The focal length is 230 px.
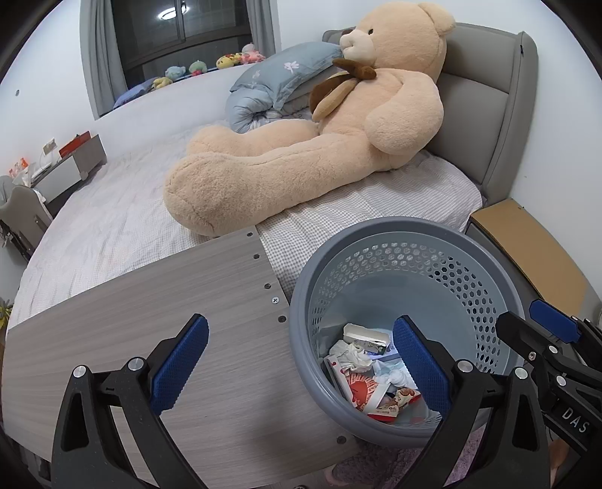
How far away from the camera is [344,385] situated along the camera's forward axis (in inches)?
11.90

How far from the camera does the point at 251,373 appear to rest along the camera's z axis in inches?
7.44

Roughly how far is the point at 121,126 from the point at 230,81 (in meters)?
0.866

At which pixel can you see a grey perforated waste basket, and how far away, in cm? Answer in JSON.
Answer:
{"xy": [406, 241], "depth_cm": 29.3}

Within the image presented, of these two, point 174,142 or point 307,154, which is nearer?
point 307,154

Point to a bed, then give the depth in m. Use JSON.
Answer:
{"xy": [113, 222], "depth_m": 0.582}

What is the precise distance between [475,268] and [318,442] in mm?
271

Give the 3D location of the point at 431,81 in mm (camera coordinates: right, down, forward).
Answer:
(357, -468, 428)

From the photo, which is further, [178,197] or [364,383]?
[178,197]

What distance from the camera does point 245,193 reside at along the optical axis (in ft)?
1.341

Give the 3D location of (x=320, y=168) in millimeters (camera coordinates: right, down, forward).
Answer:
(41, -185, 487)

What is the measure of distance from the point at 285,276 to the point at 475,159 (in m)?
0.747

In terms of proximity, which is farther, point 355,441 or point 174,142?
point 174,142

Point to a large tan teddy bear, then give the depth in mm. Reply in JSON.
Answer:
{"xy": [320, 143], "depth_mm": 523}

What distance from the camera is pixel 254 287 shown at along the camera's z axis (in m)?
0.258

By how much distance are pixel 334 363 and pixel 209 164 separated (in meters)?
0.385

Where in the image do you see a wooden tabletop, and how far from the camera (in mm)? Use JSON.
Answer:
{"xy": [157, 301], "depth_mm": 250}

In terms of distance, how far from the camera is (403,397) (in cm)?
28.4

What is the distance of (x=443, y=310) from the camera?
0.305m

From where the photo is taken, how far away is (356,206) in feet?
1.742

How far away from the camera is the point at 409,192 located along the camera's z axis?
56.5cm
